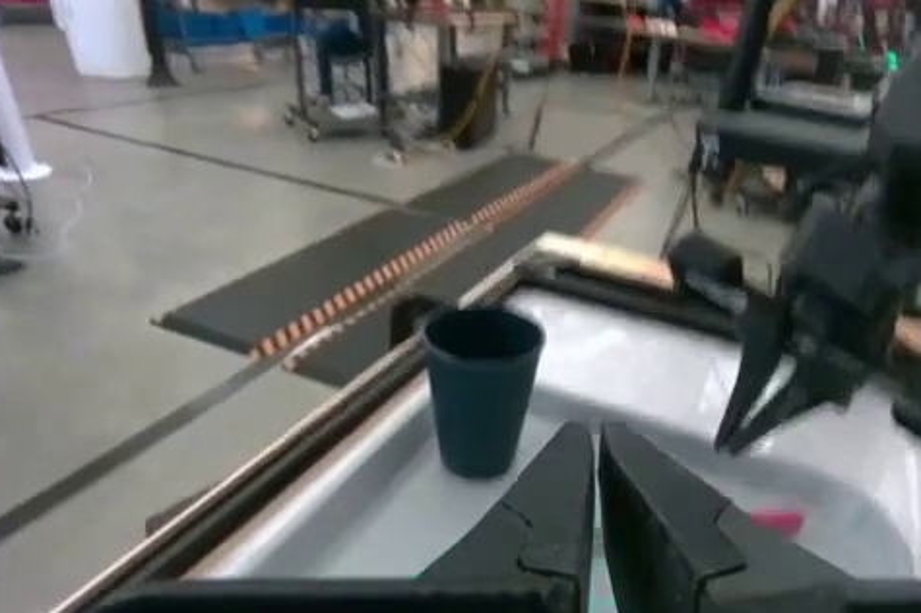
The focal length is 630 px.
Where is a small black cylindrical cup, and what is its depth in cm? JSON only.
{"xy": [483, 342], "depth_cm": 45.8}
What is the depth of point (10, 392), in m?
1.860
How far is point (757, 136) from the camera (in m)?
0.985
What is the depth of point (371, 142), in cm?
433.1
